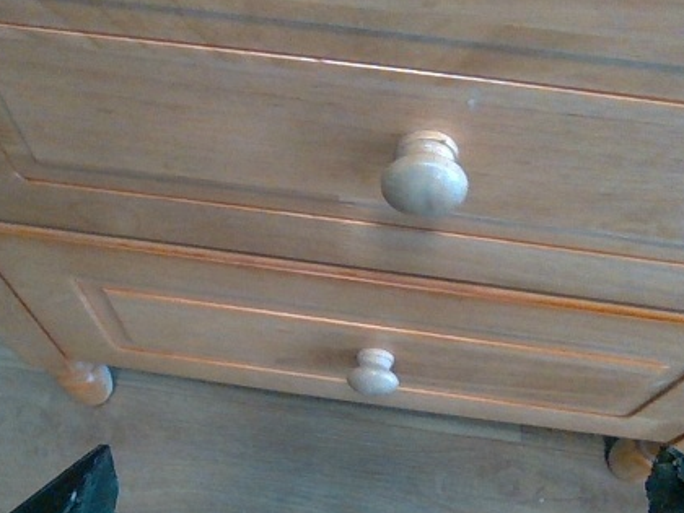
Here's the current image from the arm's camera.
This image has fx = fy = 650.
Hey, which is nearer the camera, the spot at (520, 477) or the spot at (232, 131)? The spot at (232, 131) is in front.
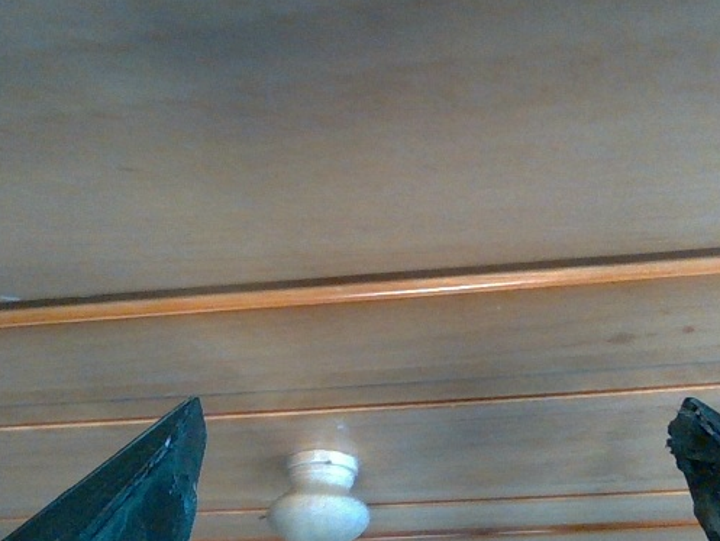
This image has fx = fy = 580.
Hey, which is nearer the camera, the spot at (610, 376) or the spot at (701, 119)? The spot at (701, 119) is in front.
